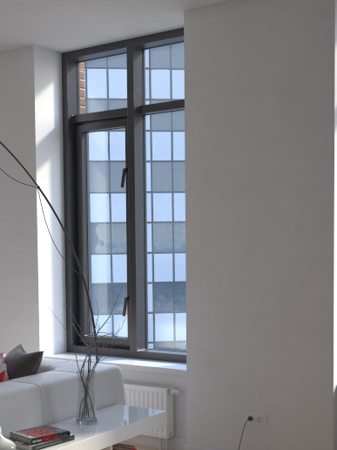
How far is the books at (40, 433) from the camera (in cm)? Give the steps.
Edge pixels: (10, 438), (68, 430)
Actual span ≈ 29.2 cm
Span in pixels = √((68 - 10)² + (438 - 430)²) = 59 px
Focal length ≈ 770 px
Distance from the camera = focal length · actual span / span in pixels = 770 · 29.2 / 59 = 381.1 cm
